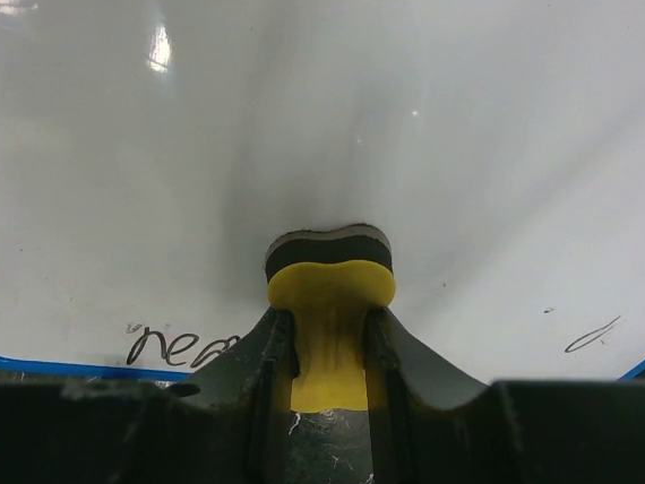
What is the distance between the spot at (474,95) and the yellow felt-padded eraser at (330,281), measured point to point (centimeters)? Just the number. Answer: 6.1
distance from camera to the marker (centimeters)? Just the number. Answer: not found
